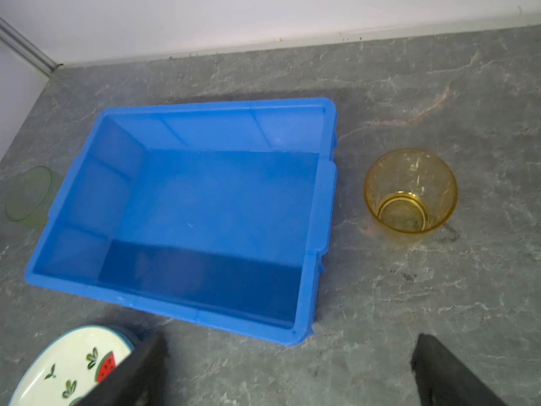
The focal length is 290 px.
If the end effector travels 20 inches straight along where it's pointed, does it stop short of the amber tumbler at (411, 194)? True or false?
False
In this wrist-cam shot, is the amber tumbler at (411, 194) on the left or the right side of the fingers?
Right, judging by the image.
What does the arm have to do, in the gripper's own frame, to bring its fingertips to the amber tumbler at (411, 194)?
You'd move 6.0 inches right, 3.2 inches down and 9.9 inches forward.
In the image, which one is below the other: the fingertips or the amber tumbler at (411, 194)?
In the image, the fingertips are below the amber tumbler at (411, 194).
